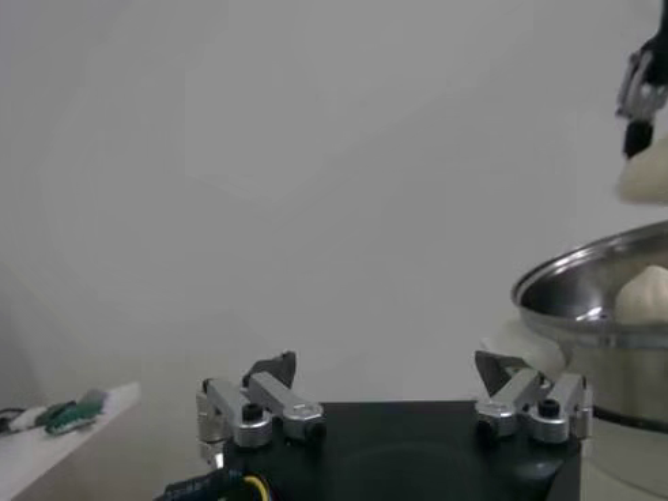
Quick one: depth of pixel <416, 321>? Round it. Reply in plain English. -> Along the camera's viewing axis, pixel <416, 321> is 68 cm out.
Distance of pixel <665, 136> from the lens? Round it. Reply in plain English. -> In this image, the depth of pixel <665, 136> is roughly 34 cm.
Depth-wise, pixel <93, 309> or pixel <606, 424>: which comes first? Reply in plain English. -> Between pixel <606, 424> and pixel <93, 309>, the nearer to the camera turns out to be pixel <606, 424>.
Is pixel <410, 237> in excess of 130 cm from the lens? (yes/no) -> no
